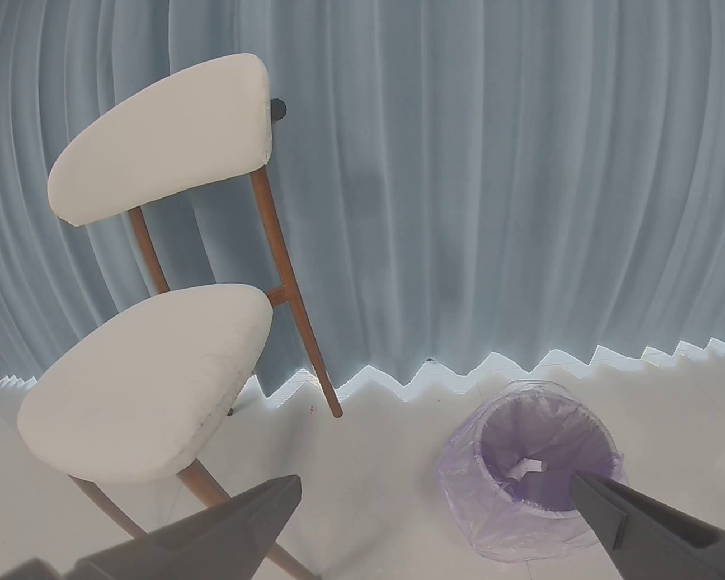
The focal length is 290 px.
Operator: Of the two, the point at (287, 165) and the point at (335, 309), which one is farther back?
Robot: The point at (335, 309)
Operator: What is the distance between the camera and the point at (551, 264)?
Robot: 23.0 inches
Operator: Guess how far the point at (552, 249) is from the lens.
Robot: 22.5 inches
